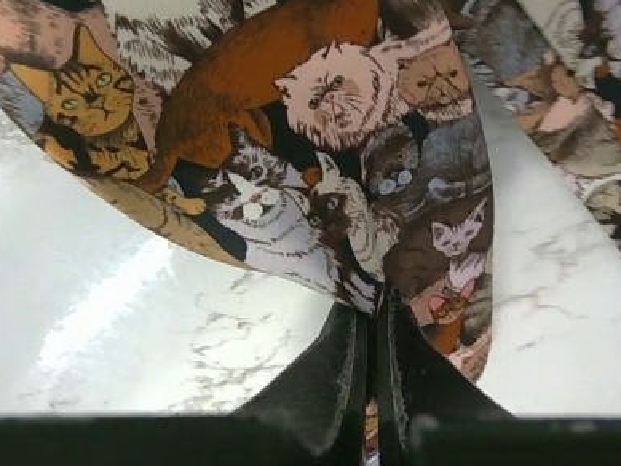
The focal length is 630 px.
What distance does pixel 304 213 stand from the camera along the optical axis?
11.5cm

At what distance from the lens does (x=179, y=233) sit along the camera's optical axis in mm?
117

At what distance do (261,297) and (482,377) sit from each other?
9.0 centimetres

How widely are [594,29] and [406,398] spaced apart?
89mm

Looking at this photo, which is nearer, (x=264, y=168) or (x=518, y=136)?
(x=264, y=168)

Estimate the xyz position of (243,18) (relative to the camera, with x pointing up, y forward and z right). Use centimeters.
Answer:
(3.4, 10.0, -1.1)

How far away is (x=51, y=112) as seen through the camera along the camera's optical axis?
0.105 m

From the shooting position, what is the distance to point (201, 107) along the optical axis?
0.106 metres

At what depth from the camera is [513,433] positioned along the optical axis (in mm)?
33

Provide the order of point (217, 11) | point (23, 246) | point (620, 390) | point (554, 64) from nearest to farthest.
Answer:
point (217, 11)
point (554, 64)
point (23, 246)
point (620, 390)

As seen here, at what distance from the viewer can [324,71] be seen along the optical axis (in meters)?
0.106

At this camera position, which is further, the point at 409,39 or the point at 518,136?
the point at 518,136

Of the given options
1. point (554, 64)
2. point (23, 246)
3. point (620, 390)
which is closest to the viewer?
point (554, 64)

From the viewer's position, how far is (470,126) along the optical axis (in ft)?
0.404

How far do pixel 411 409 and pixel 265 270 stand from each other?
0.049 m

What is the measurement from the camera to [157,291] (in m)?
0.174

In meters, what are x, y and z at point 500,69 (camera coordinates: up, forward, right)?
(0.035, 0.128, 0.040)

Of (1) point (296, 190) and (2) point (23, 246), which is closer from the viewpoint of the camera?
(1) point (296, 190)

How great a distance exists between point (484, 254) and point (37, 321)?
122 millimetres

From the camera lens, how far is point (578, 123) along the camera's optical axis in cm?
13.9

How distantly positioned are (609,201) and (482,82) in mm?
53

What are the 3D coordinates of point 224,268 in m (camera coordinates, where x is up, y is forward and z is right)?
(-0.009, 0.170, -0.022)

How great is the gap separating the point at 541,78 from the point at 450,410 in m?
0.084
